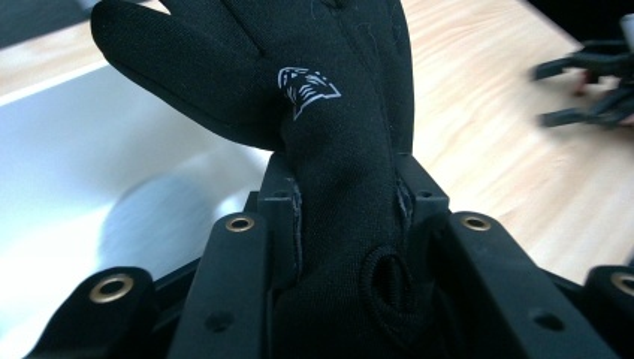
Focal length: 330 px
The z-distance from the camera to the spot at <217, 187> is 32.6 centimeters.
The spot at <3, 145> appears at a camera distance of 26.0 centimeters.
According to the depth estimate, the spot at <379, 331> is 7.5 centimeters from the camera.
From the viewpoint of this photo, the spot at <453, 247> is 7.1 centimeters away.
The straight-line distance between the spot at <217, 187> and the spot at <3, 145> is 17.0 centimeters.
